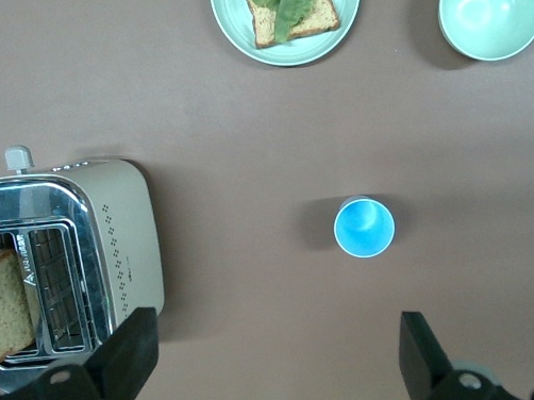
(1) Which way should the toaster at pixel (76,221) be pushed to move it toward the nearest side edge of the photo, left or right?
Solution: Left
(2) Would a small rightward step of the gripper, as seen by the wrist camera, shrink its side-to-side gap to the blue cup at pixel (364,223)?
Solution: Yes
